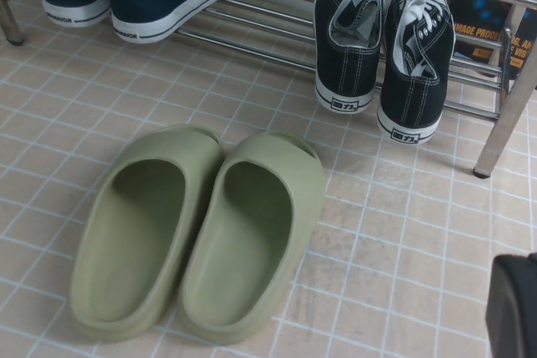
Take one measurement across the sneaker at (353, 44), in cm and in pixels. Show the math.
Physical span ≈ 6.8 cm
Opposite edges: (316, 43), (380, 45)
Span in pixels = sqrt((380 - 316)^2 + (45 - 43)^2) = 64 px
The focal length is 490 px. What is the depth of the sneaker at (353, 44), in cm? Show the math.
Depth = focal length * physical span / span in pixels = 490 * 6.8 / 64 = 52.1 cm
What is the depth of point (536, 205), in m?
0.58
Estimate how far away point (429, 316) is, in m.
0.47
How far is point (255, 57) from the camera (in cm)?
68.7
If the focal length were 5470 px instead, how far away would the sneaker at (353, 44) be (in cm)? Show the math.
Depth = focal length * physical span / span in pixels = 5470 * 6.8 / 64 = 581.2 cm
